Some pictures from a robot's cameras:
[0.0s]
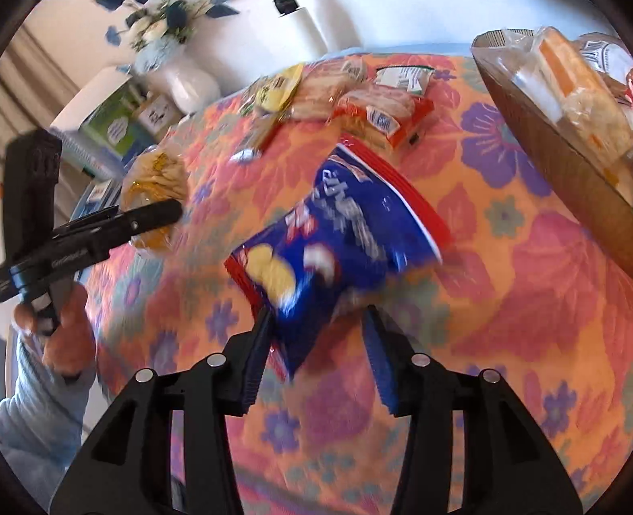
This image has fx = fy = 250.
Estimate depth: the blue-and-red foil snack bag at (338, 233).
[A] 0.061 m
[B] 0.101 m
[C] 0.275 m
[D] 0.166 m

[B] 0.101 m

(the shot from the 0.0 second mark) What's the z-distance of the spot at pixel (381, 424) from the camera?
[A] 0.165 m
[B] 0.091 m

[B] 0.091 m

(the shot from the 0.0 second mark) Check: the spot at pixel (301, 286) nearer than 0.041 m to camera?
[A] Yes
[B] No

[B] No

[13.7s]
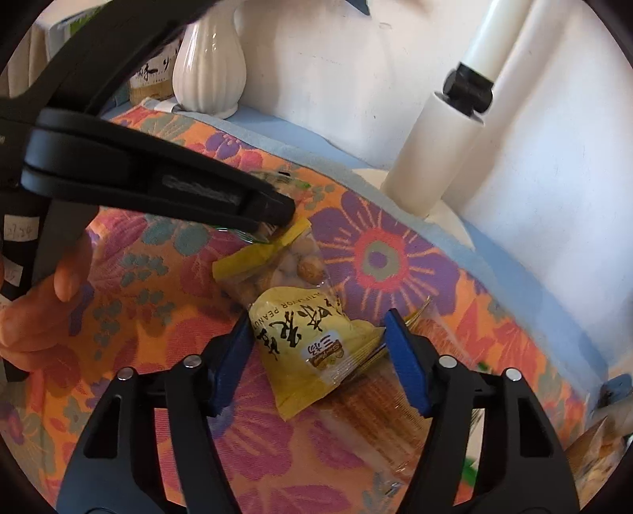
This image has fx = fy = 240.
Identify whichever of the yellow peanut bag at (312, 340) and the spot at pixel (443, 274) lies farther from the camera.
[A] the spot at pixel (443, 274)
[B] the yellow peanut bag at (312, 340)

[A] the spot at pixel (443, 274)

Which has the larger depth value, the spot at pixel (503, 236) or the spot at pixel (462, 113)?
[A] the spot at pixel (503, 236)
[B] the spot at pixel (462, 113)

[A] the spot at pixel (503, 236)

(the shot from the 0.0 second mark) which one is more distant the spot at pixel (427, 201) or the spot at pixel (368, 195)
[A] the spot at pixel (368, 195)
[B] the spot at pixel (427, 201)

[B] the spot at pixel (427, 201)

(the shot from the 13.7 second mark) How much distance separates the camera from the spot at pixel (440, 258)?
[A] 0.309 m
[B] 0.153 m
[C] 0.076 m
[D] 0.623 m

[B] 0.153 m

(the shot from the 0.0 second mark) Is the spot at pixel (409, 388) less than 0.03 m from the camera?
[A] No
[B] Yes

[A] No

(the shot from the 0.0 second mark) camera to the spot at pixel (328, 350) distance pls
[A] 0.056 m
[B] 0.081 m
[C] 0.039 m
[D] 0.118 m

[D] 0.118 m

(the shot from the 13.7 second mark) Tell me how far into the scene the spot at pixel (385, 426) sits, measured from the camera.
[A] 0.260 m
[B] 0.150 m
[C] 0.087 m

[C] 0.087 m

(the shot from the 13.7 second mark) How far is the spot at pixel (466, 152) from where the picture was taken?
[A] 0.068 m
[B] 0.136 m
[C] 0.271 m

[B] 0.136 m

